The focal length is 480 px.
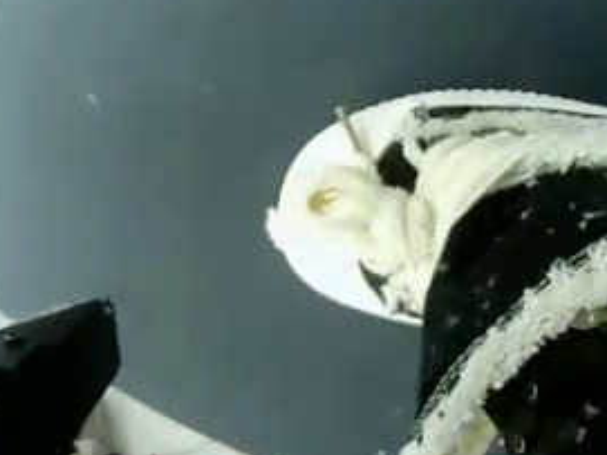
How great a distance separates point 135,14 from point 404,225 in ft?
0.85

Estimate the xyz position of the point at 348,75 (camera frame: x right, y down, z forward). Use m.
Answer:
(0.023, -0.077, 0.232)

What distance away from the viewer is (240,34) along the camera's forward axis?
0.26 meters

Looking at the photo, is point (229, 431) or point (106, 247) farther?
point (106, 247)

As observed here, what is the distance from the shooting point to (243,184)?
262mm

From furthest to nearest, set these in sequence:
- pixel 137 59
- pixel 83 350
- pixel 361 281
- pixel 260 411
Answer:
1. pixel 137 59
2. pixel 260 411
3. pixel 361 281
4. pixel 83 350

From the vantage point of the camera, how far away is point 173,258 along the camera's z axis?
28.7 centimetres

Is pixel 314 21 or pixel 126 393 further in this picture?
pixel 126 393

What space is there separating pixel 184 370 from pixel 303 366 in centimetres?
8.5

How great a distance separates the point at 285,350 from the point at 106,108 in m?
0.21

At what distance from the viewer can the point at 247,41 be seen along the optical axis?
257 mm

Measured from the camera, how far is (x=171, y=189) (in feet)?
0.94

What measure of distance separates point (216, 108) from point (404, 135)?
0.14 meters

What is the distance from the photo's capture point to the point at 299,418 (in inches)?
9.97

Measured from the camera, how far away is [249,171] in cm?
26.0

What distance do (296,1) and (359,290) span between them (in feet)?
0.53

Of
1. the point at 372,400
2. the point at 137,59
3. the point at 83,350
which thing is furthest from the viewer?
the point at 137,59

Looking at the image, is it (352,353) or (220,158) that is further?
(220,158)

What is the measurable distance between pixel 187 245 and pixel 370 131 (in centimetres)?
14.7

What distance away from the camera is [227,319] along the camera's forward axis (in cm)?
27.0

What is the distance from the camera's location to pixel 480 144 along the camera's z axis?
13.7 centimetres

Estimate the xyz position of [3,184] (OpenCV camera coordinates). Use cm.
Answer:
(-28.1, -2.9, 38.0)

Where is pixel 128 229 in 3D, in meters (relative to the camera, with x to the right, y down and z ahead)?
(-0.116, 0.004, 0.303)
